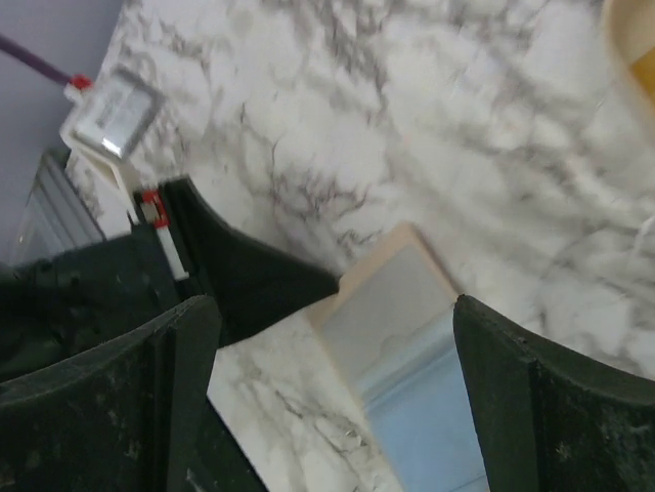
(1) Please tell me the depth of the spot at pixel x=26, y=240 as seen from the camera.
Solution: 63.8 centimeters
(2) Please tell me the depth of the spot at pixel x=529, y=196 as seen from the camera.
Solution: 23.2 centimeters
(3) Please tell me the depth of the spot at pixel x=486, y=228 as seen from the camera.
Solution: 24.5 centimeters
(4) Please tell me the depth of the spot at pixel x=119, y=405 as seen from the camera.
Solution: 8.8 centimeters
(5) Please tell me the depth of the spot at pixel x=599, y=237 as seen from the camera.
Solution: 21.1 centimeters
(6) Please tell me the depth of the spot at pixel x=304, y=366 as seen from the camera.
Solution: 32.5 centimeters
